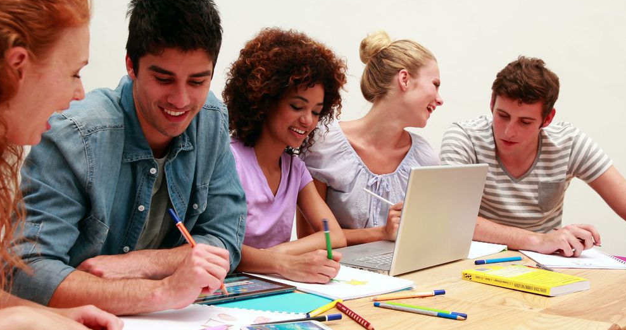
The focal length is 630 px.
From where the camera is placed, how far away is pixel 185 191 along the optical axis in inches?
59.1

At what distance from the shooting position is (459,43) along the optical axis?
146 inches

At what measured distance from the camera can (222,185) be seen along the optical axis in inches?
62.6

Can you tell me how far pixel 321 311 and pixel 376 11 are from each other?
2.72 m

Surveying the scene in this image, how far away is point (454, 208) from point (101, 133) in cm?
93

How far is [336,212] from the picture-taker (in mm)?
2363

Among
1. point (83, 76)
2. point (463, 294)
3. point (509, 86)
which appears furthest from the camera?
point (83, 76)

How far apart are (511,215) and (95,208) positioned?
1.65 m

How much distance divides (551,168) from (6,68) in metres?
2.06

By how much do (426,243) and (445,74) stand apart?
2.26 metres

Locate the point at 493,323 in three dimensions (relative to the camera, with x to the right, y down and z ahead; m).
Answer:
(0.35, 0.31, 1.22)

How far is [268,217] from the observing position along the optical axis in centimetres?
202

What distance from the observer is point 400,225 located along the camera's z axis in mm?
1526

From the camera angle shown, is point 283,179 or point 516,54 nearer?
point 283,179

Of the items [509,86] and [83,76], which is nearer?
[509,86]

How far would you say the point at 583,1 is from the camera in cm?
365

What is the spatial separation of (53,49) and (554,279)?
4.06 feet

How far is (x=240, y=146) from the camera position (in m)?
2.06

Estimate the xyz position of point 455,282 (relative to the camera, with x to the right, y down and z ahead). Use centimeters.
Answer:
(35, 29, 156)

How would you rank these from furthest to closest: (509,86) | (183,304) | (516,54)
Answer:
(516,54)
(509,86)
(183,304)

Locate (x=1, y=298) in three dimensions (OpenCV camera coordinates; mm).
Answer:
(-514, 220, 1044)

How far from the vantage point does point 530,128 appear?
2320mm

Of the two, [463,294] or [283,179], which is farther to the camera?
[283,179]
